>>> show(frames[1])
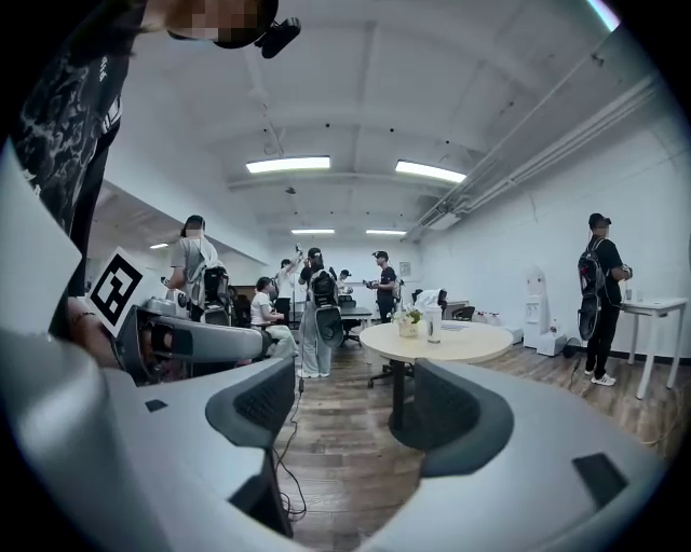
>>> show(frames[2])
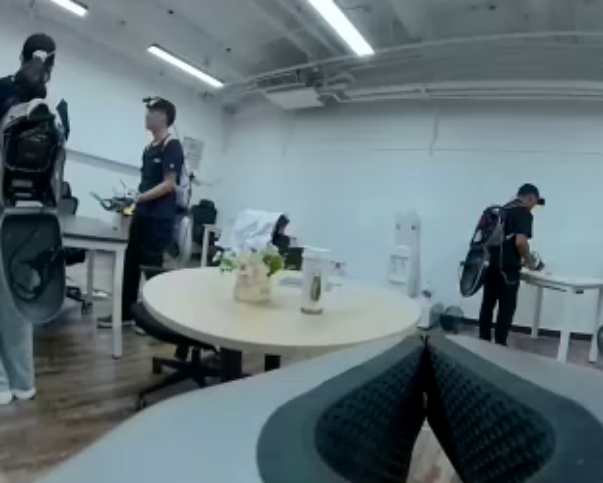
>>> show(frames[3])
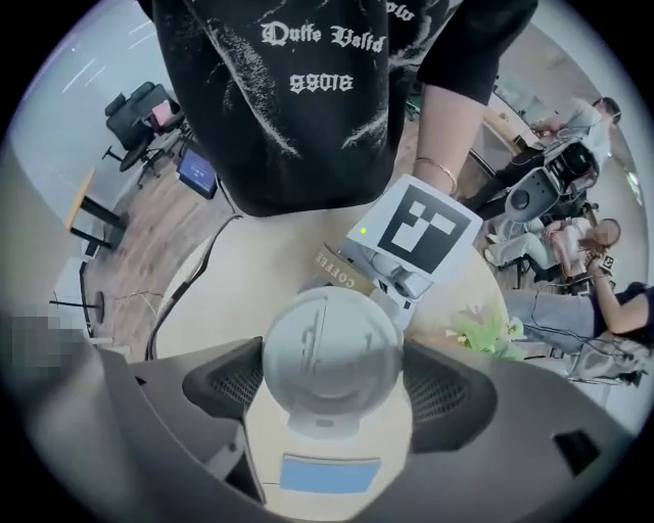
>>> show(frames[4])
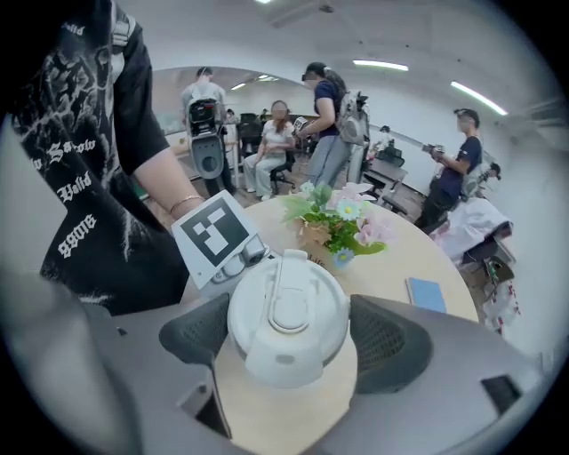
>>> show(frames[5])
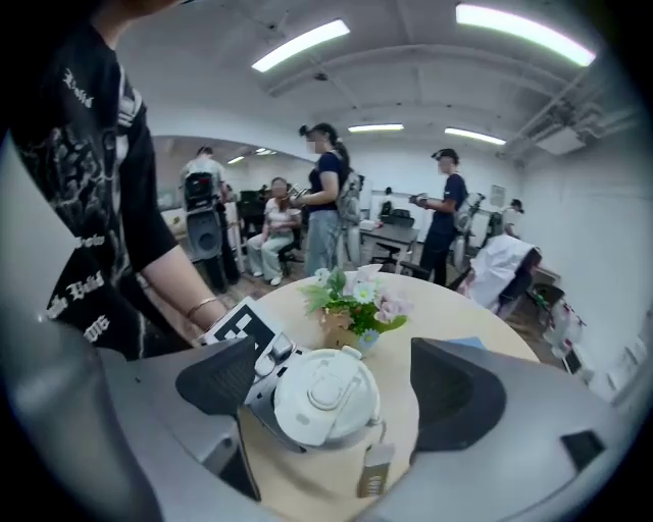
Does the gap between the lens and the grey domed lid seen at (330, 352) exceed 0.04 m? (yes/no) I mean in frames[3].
yes

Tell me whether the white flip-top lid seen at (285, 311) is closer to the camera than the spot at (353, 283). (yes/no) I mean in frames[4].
yes

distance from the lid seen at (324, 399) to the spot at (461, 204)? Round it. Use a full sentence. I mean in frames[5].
The distance from the lid seen at (324, 399) to the spot at (461, 204) is 1.7 m.

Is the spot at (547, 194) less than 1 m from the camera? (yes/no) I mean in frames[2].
no

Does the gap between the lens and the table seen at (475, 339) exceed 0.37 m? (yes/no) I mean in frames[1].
yes

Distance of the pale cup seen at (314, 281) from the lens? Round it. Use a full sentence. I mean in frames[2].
Seen from the camera, the pale cup seen at (314, 281) lies at a depth of 0.9 m.

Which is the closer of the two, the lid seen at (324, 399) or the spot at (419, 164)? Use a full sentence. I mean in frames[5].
Between the lid seen at (324, 399) and the spot at (419, 164), the one more in the foreground is the lid seen at (324, 399).

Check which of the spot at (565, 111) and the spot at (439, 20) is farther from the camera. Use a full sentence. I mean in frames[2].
As for the spot at (565, 111) and the spot at (439, 20), the farther away is the spot at (439, 20).

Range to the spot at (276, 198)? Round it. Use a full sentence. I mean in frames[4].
The z-distance from the camera to the spot at (276, 198) is 0.6 m.

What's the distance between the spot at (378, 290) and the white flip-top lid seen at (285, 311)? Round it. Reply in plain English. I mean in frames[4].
Straight-line distance, the spot at (378, 290) to the white flip-top lid seen at (285, 311): 0.3 m.

